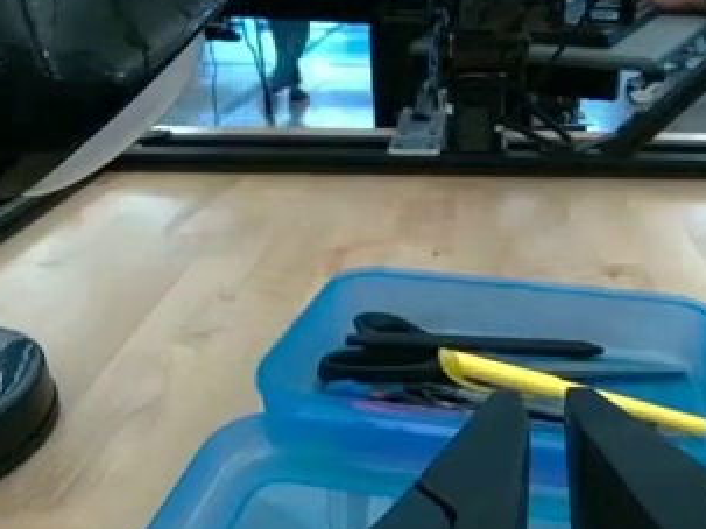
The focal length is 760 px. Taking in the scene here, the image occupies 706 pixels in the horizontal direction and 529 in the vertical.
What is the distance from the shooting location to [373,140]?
31.47 inches

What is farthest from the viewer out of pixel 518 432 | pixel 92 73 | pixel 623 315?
pixel 623 315

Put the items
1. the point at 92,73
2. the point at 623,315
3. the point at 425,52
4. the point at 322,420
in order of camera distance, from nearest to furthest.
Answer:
the point at 92,73 → the point at 322,420 → the point at 623,315 → the point at 425,52

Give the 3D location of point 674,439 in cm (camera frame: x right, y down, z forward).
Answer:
(15.4, 8.4, 34.1)

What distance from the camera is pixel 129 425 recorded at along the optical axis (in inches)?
16.18

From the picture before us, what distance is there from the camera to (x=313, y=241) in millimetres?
622

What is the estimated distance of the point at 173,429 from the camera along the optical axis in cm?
40.3

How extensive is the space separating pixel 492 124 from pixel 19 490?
0.521m

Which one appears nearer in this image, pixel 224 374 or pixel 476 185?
pixel 224 374

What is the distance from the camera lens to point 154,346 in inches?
19.03

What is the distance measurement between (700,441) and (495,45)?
0.448 meters

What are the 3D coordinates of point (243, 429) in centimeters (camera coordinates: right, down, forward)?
(-4.9, 7.6, 35.5)

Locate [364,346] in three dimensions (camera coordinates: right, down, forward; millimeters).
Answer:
(8, 46, 430)

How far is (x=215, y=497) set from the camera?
1.090 feet

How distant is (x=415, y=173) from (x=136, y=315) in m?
0.343

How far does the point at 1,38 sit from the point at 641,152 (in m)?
0.625

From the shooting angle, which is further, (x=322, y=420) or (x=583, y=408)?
(x=322, y=420)

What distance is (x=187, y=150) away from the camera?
0.820m

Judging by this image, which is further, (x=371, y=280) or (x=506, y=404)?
(x=371, y=280)

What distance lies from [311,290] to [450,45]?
0.281 meters

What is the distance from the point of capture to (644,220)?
62.5cm

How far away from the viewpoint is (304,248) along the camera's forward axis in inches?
23.95

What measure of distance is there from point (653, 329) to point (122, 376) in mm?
305
